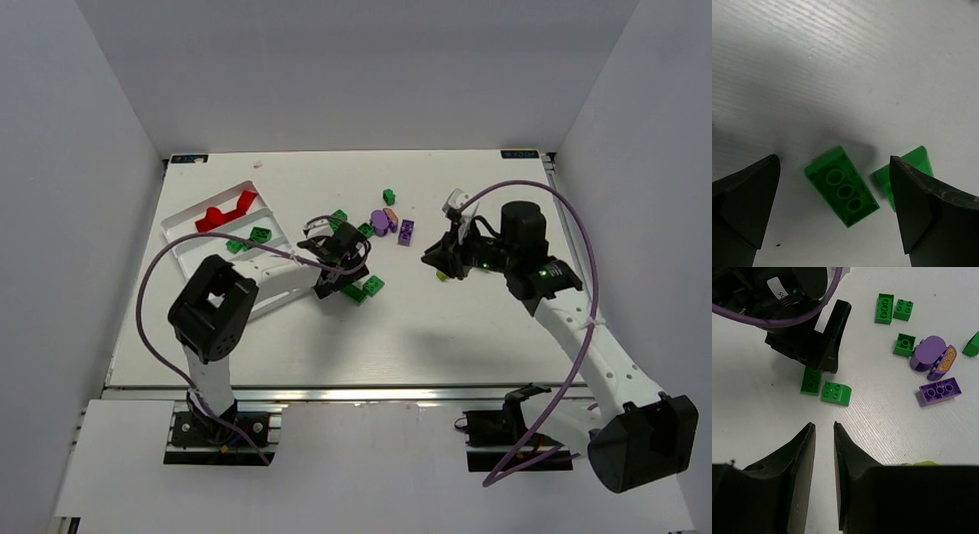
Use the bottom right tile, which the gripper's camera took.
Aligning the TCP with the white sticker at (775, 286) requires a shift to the left.
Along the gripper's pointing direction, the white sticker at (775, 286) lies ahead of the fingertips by 0.113 m.
